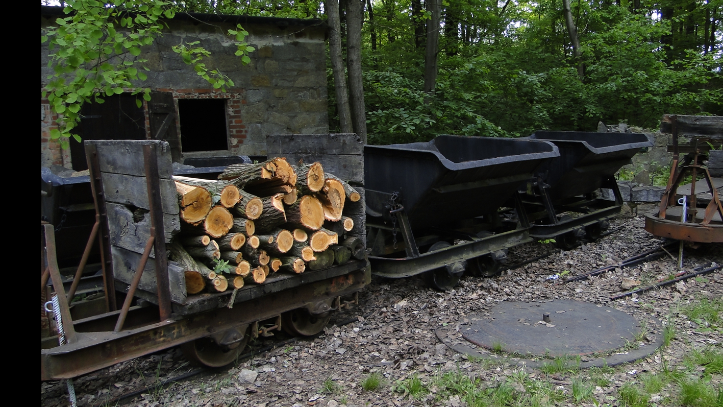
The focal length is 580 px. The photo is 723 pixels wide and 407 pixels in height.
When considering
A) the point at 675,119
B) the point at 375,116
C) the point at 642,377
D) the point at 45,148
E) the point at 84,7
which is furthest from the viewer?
the point at 375,116

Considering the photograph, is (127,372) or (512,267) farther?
(512,267)

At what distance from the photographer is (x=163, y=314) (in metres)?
4.26

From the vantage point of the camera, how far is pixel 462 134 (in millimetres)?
11600

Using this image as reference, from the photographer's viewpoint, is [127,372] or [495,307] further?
[495,307]

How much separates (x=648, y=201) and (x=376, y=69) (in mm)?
7317

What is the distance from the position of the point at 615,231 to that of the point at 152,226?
7.38 meters

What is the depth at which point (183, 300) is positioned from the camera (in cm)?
423

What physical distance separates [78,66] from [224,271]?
255 centimetres

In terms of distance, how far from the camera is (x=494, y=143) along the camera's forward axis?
7.91m

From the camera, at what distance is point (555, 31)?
1921cm

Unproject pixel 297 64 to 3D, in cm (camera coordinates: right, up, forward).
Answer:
(-116, 256, 1077)

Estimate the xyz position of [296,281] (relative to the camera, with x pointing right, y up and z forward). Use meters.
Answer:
(-0.54, -0.65, 4.87)

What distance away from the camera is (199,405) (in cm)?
404

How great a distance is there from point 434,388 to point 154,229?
7.57 feet

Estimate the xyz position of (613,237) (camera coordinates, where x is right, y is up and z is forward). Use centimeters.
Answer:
(392, -52, 868)

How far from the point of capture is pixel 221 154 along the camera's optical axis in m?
10.3

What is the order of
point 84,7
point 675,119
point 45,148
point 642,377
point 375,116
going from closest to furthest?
point 642,377 → point 84,7 → point 675,119 → point 45,148 → point 375,116

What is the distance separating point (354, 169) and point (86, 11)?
286 centimetres

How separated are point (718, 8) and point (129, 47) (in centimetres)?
1958

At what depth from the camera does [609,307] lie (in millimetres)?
5598

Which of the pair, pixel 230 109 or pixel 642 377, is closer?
pixel 642 377

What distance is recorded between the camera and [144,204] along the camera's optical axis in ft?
14.2
